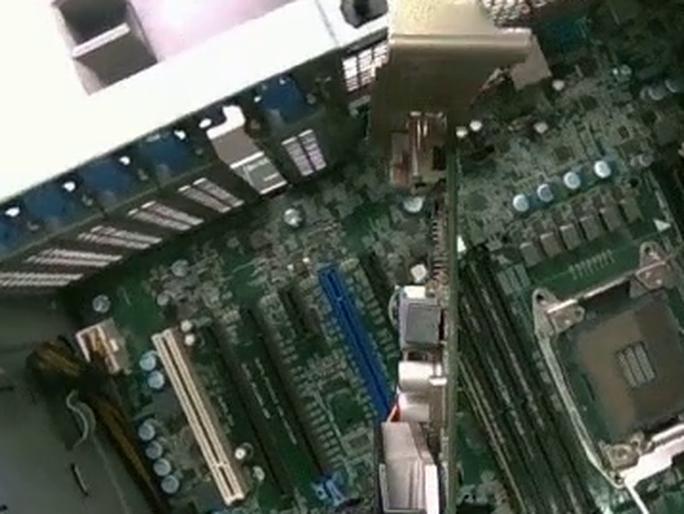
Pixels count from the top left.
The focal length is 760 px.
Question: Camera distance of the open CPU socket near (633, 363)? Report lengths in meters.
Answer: Approximately 0.349m

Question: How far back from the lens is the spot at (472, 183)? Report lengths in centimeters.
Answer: Approximately 35.7cm

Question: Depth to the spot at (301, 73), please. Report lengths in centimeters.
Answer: Approximately 24.9cm

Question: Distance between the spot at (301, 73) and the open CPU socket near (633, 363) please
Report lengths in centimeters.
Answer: Approximately 21.2cm

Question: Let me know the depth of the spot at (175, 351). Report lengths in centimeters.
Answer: Approximately 34.6cm

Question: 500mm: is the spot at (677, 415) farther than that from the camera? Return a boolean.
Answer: False

